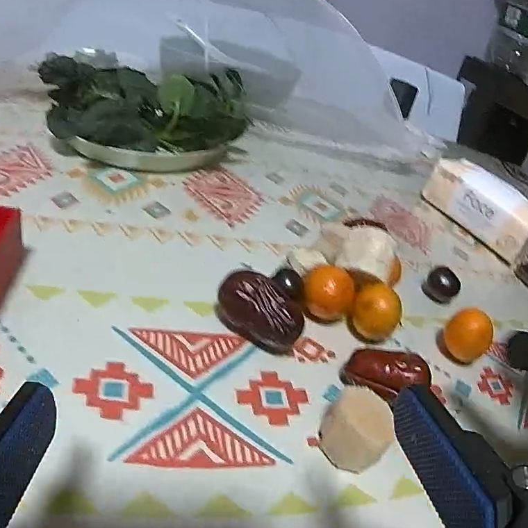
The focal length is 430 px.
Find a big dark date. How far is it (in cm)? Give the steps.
Location: (259, 311)
Opposite edges: (219, 286), (301, 334)
Apparent span = sqrt((301 - 219)^2 + (334 - 286)^2) = 95 px
Actual span ≈ 5.0 cm
Depth = focal length * actual span / apparent span = 430 * 5.0 / 95 = 22.6 cm
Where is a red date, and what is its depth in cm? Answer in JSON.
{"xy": [385, 370], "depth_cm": 20.7}
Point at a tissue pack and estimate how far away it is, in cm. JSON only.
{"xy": [481, 209], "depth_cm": 40.2}
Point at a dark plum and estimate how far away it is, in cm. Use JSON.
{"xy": [441, 282], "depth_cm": 29.6}
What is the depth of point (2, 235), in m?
0.200
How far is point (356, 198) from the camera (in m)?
0.419
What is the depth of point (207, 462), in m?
0.170
